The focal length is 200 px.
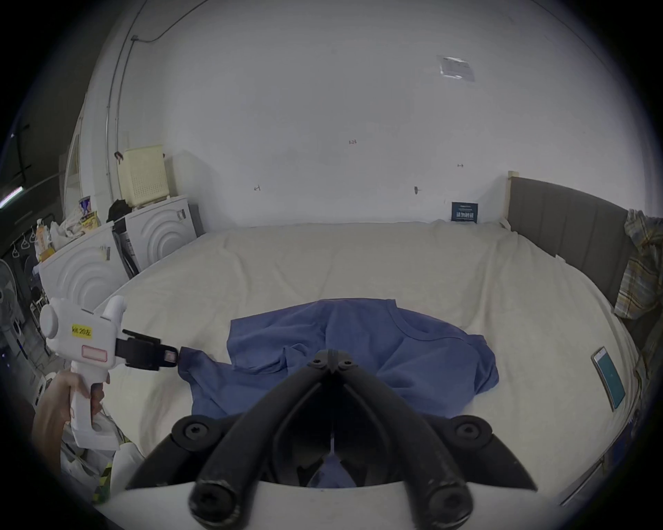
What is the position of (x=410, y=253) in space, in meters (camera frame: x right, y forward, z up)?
(0.268, 0.627, 0.040)

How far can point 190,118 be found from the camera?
1010 millimetres

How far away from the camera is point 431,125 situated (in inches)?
31.72

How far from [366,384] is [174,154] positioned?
6.751ft

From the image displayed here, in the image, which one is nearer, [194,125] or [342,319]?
[342,319]

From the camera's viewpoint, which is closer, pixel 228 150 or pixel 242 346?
pixel 242 346

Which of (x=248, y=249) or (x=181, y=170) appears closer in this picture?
(x=248, y=249)

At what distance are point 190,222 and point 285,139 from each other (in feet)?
3.10

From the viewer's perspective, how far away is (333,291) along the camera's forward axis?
47.7 cm

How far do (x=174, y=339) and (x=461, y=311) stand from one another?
2.126 ft

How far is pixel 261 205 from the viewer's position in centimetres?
123.4

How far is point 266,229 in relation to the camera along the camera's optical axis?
1.09 meters

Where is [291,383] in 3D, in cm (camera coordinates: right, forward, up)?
(-1.7, 7.5, -5.2)

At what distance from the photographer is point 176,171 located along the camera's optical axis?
1.25m

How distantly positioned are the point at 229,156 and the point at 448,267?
1439mm

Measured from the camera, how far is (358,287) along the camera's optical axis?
0.48 metres

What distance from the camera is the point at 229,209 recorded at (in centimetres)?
130.3
